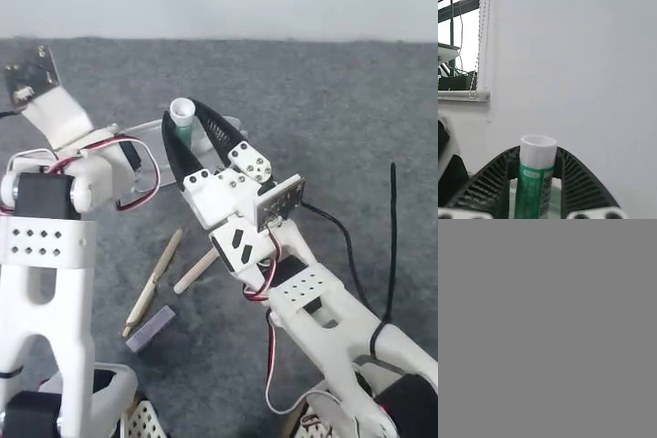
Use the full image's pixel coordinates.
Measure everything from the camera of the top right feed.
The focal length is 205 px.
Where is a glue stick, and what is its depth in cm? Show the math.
Pixel: (534, 180)
Edges: (518, 176), (551, 179)
Size in the image = √((551 − 518)² + (179 − 176)²) = 33 px
Actual size ≈ 1.9 cm
Depth = focal length × actual size ÷ size in the image = 205 × 1.9 ÷ 33 = 11.8 cm
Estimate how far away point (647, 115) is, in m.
0.367
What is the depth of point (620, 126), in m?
0.395
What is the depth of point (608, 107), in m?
0.409
